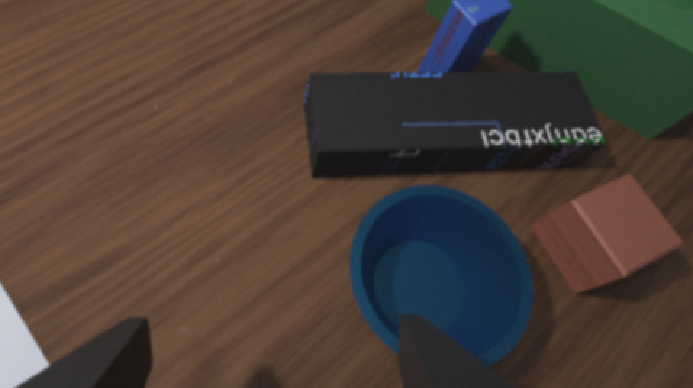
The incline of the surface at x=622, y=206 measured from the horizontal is 0 degrees.
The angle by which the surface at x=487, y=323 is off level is 67 degrees.
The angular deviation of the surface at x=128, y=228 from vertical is 90 degrees.
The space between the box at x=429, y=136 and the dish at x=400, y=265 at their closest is 18 mm.
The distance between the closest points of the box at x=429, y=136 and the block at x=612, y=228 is 19 mm.
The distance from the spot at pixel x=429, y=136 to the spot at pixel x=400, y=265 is 58 mm.
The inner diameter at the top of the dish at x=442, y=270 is 62 mm.
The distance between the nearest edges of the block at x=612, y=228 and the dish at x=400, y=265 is 28 mm.
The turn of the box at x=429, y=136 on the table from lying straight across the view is 7 degrees.
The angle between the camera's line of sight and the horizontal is 64 degrees.
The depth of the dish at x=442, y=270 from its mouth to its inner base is 26 mm.
